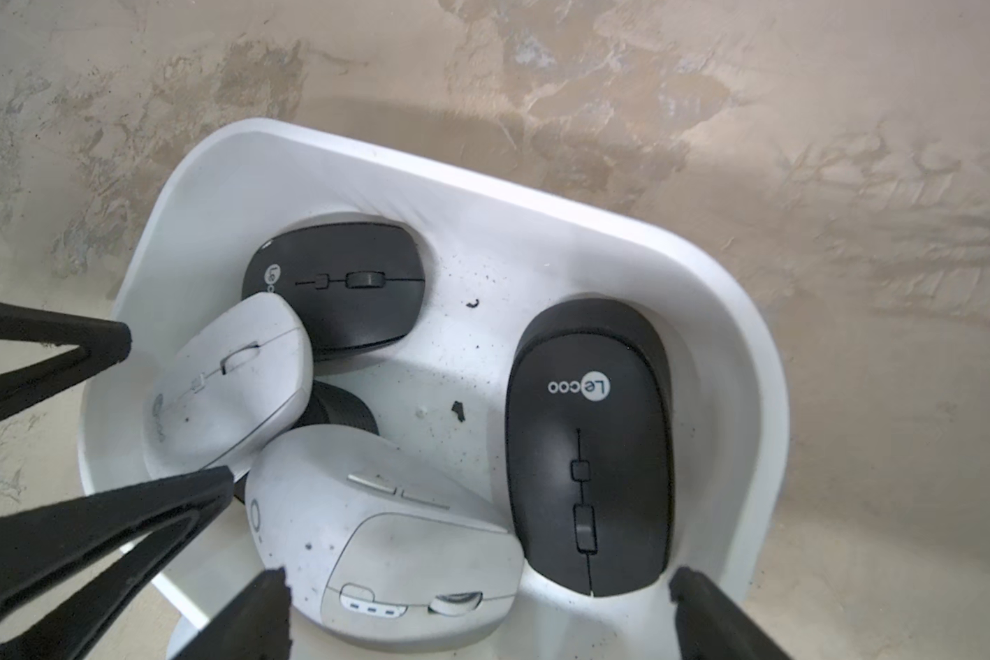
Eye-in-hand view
Does the dark mouse at (588, 386) measure less than 0.074 meters from side to side?

yep

What distance is the dark mouse at (588, 386) from the camera at?

Estimated at 0.164 meters.

